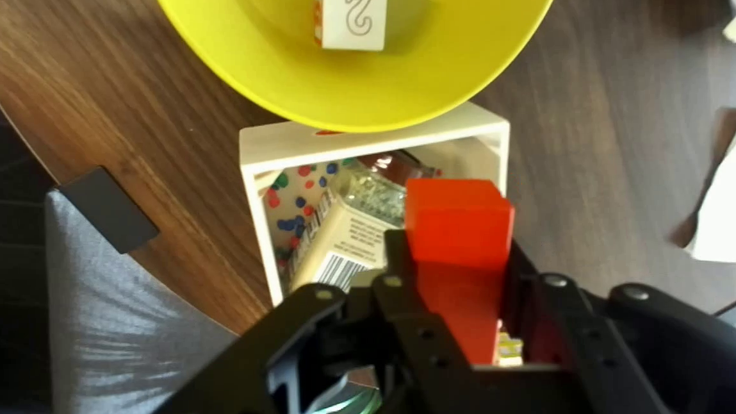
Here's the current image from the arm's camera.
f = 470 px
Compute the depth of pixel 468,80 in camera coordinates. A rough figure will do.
Around 22 centimetres.

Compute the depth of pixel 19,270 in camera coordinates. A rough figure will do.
Around 138 centimetres.

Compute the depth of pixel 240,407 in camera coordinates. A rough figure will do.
Around 8 centimetres.

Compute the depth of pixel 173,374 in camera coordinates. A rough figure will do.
Around 112 centimetres.

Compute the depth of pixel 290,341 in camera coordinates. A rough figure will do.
Around 10 centimetres.

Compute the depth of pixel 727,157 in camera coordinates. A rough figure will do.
Around 37 centimetres.

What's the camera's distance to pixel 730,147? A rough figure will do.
Around 36 centimetres.

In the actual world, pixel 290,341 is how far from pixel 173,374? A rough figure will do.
Around 118 centimetres.

